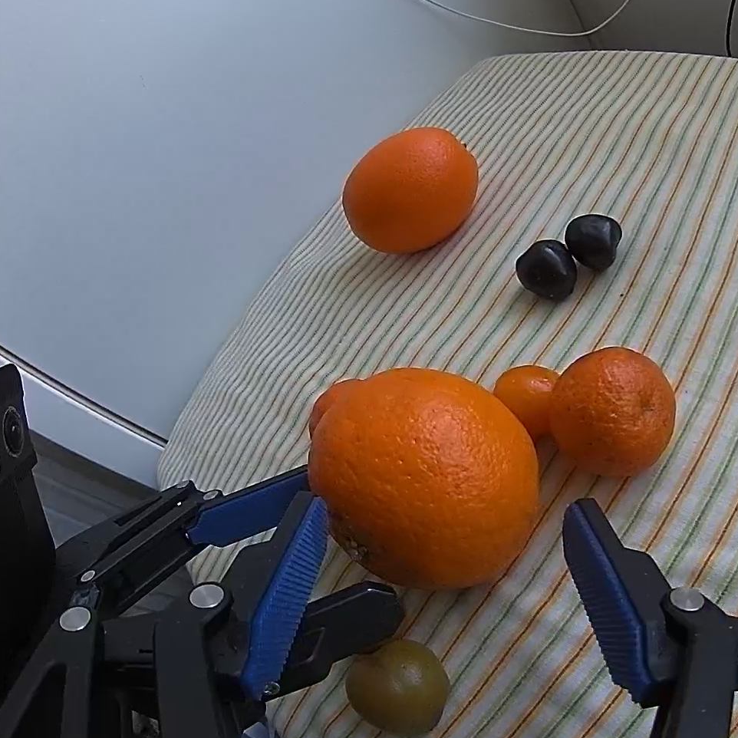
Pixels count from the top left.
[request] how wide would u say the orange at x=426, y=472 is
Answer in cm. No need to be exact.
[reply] 6 cm
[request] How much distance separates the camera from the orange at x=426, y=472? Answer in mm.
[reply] 109 mm
